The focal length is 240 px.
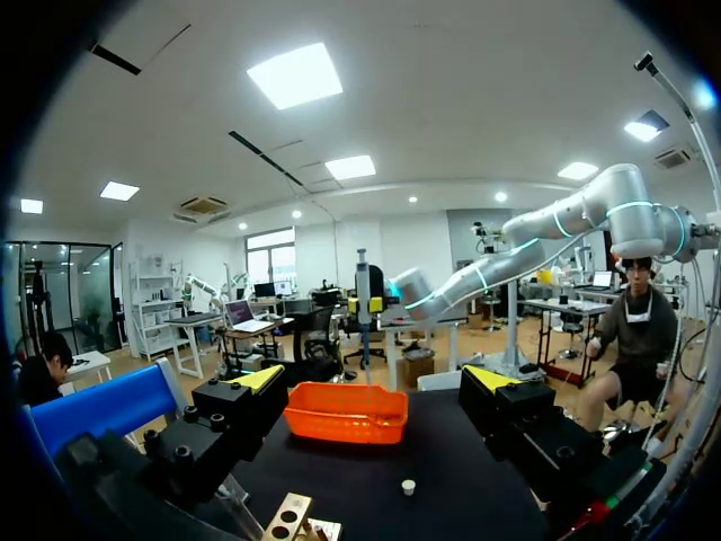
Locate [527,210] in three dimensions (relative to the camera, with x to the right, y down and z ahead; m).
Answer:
(3.947, -1.813, 4.943)

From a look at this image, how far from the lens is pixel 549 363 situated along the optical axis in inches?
79.97

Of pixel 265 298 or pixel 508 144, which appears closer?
pixel 508 144

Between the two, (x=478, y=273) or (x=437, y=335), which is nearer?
(x=478, y=273)

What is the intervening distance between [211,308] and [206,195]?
1808 millimetres

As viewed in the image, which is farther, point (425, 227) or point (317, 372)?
point (425, 227)

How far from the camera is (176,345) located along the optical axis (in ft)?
7.840

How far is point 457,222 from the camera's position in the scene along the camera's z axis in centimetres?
517.4

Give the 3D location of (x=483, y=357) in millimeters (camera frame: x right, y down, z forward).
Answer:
(1227, 836, 2332)

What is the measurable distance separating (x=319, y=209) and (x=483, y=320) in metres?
3.930

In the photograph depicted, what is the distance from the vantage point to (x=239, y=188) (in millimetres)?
3031

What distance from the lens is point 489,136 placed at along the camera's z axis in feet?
7.140

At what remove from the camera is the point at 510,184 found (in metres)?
3.441

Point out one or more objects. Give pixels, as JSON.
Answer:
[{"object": "rack", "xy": [290, 515]}]

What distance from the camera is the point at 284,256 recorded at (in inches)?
215.42

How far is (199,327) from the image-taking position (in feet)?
12.597

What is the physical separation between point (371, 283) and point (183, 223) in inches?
214.71

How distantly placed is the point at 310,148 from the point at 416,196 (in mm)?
2366
